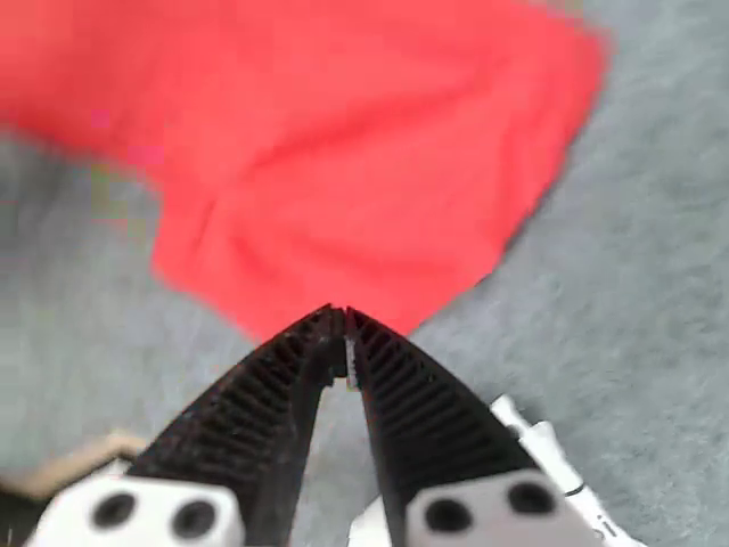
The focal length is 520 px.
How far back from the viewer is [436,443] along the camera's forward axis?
3.51 inches

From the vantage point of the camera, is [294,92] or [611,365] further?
[611,365]

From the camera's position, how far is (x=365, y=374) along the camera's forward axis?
4.41 inches

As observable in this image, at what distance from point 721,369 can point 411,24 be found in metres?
0.256

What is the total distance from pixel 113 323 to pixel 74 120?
10.0cm

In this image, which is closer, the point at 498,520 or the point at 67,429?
the point at 498,520

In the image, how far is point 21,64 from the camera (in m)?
0.228

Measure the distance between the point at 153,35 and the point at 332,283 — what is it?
0.456ft

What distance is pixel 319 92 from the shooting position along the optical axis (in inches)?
9.50

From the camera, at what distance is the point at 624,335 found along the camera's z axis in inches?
11.21

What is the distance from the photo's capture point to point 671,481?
315mm

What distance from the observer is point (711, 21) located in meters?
0.249

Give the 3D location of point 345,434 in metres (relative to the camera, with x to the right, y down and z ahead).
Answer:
(-0.007, 0.095, 0.290)

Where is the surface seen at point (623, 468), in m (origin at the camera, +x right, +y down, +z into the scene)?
(0.158, 0.121, 0.309)

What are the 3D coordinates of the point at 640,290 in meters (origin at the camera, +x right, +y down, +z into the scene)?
(0.152, 0.013, 0.279)

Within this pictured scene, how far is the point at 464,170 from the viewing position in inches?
9.97

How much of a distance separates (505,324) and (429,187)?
0.281 ft

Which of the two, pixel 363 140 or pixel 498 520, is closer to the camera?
pixel 498 520

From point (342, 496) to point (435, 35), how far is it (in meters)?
0.251

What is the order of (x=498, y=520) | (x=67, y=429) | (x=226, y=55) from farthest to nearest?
1. (x=67, y=429)
2. (x=226, y=55)
3. (x=498, y=520)

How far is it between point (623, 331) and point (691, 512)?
140 mm

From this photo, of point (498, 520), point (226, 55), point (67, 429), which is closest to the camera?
point (498, 520)

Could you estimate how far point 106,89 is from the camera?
9.18 inches
